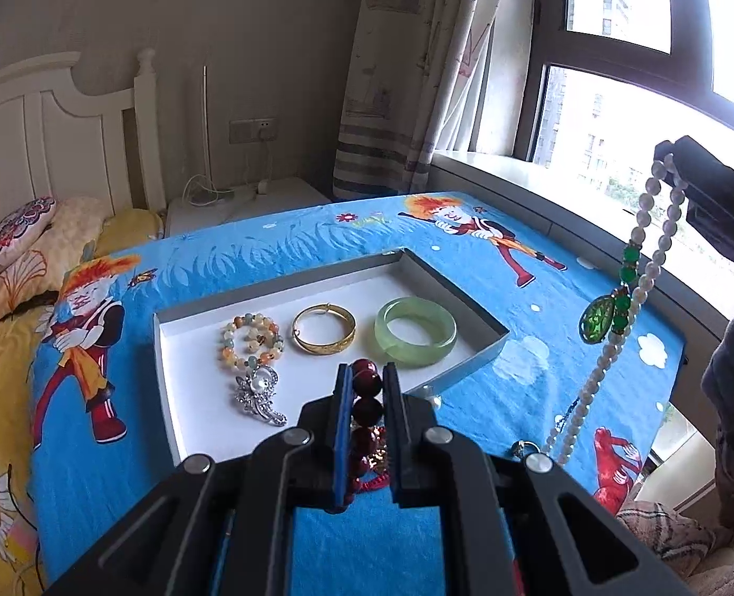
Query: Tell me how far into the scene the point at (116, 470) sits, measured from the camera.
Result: Approximately 161 mm.
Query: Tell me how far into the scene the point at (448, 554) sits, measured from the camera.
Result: Approximately 45 mm.
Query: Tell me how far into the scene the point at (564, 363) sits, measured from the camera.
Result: Approximately 293 mm.
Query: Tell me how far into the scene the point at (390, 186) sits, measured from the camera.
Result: Approximately 985 mm.
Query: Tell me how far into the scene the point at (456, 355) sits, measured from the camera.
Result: Approximately 293 mm.
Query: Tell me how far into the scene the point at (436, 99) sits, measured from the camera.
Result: Approximately 673 mm.
